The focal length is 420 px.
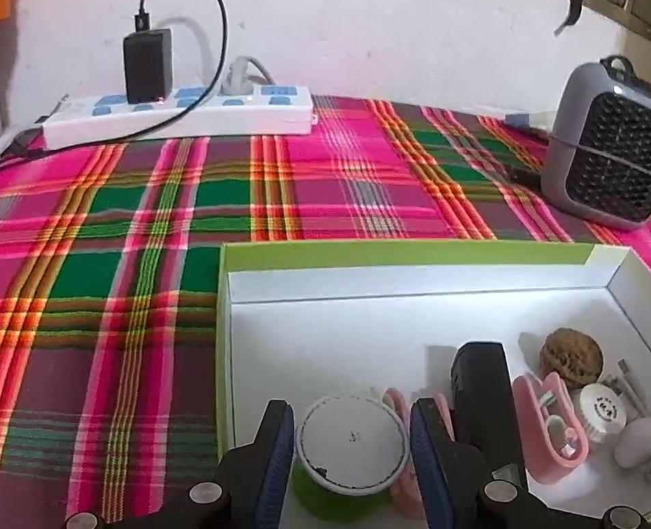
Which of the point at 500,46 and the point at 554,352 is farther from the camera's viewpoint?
the point at 500,46

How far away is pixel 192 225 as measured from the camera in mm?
245

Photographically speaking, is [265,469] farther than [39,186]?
No

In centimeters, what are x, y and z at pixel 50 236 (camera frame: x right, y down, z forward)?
(-17.5, -2.2, 22.7)

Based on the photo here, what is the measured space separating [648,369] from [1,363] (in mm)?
346

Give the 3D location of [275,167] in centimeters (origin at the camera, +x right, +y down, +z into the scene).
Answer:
(-3.8, -7.3, 31.0)

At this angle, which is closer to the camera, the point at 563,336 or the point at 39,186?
the point at 563,336

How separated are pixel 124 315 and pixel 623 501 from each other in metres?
0.247

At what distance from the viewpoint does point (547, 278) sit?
0.222 m

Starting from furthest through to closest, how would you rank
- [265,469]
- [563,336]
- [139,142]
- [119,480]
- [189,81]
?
[189,81], [139,142], [563,336], [119,480], [265,469]

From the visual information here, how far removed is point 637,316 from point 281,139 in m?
0.308

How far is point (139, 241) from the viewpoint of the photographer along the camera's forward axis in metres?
0.229

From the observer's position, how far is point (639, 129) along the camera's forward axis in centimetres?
25.4

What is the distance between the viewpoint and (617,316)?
218 mm

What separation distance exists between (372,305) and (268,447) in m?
0.120

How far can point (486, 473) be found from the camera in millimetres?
79

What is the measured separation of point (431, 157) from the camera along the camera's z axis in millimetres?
365

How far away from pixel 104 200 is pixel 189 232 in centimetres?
8.0

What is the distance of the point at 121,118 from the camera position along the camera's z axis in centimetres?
32.8

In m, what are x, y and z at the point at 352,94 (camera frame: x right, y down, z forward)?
(0.030, -0.203, 0.473)

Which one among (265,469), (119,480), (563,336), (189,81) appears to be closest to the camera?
(265,469)

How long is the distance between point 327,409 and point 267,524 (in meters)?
0.050

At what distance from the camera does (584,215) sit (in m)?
0.309
